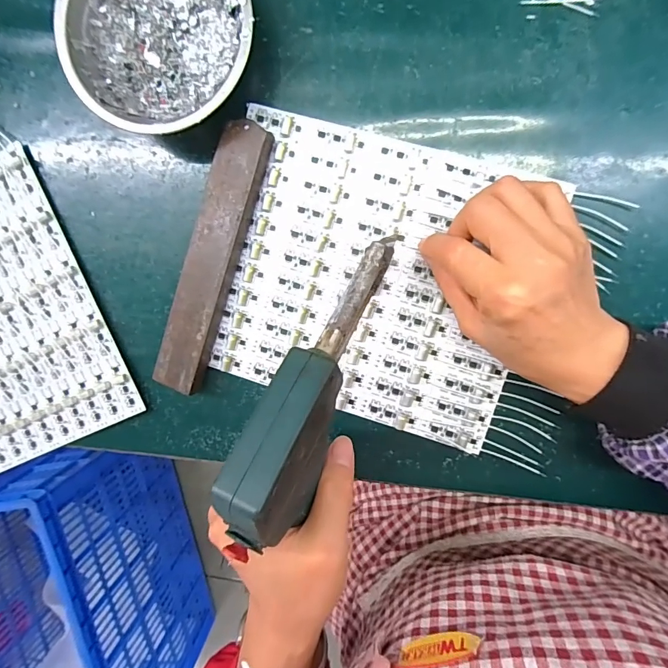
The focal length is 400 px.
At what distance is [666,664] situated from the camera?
0.580ft

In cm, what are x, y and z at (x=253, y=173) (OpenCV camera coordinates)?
(-5.5, -11.0, 27.1)

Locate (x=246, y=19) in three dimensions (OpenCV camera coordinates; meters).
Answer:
(-0.053, -0.191, 0.236)

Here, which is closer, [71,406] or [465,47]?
[465,47]

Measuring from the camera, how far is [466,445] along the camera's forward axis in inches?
11.79

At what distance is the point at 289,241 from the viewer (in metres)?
0.295

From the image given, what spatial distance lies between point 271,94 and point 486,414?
27.6 centimetres

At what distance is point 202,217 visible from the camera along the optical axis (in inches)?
11.21

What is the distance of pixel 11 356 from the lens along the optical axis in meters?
0.343

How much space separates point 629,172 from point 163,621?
1.294 metres

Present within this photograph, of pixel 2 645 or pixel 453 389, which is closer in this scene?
pixel 453 389

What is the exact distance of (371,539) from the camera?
0.403 meters

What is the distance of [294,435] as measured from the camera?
7.20 inches

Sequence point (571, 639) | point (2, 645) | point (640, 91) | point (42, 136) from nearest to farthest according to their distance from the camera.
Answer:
point (571, 639), point (640, 91), point (42, 136), point (2, 645)

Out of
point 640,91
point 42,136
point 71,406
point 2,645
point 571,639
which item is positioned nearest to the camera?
point 571,639

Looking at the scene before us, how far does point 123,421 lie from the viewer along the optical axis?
0.343 meters

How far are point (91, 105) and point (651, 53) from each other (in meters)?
0.356

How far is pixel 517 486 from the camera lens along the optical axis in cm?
30.7

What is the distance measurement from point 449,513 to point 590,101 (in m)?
0.343

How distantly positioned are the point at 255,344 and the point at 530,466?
221 mm

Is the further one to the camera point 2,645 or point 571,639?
point 2,645

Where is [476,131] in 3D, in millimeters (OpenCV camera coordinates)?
(96, -137, 267)

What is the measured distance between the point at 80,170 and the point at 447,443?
34.6cm
